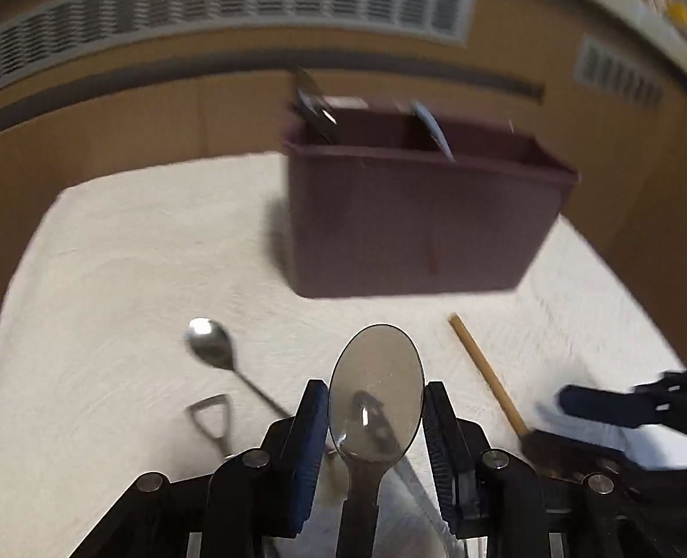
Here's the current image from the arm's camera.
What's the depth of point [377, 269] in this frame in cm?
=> 22.2 centimetres
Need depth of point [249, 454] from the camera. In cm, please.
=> 8.0 centimetres
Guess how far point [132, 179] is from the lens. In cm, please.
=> 33.1 centimetres
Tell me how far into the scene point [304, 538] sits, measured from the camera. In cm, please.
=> 13.1 centimetres
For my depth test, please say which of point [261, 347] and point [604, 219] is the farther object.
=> point [604, 219]
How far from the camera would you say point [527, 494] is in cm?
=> 6.0 centimetres
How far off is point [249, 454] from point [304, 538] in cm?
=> 8.9 centimetres
